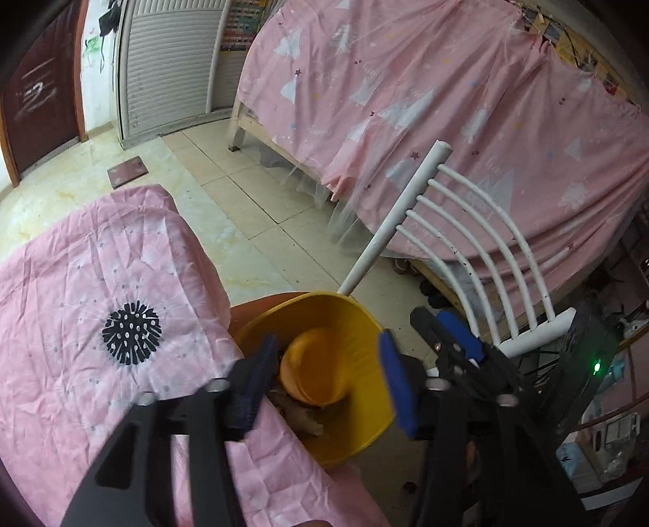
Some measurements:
Point <179, 321> or point <335, 78>: which one is nearer the camera?
Answer:
Point <179, 321>.
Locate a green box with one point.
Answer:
Not found.
How far from point <266, 476> is the yellow bin at <357, 324>? A rough figure will do. Write numbers in words.
Answer:
Two hundred seventy-two millimetres.
